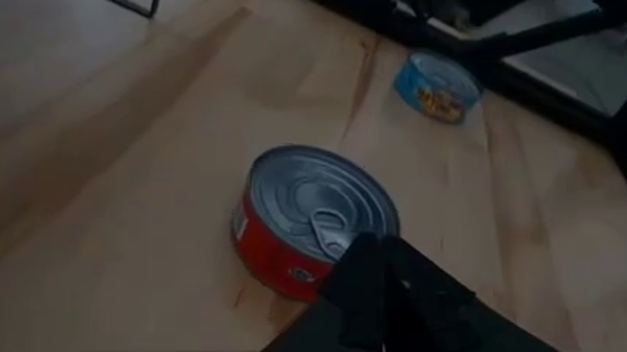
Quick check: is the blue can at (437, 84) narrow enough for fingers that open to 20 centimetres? yep
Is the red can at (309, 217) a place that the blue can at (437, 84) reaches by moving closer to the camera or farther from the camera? closer
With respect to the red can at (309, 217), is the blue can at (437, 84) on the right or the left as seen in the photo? right
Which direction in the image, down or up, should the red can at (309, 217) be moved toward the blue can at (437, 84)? up
